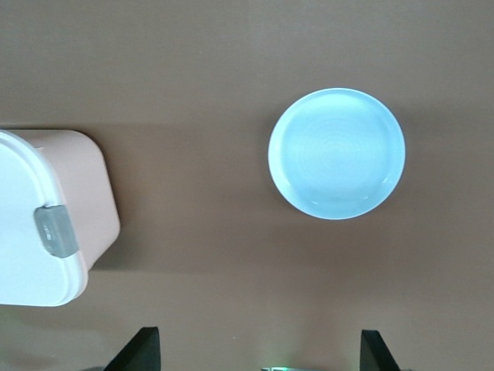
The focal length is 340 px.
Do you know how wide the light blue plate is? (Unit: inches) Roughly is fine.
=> 7
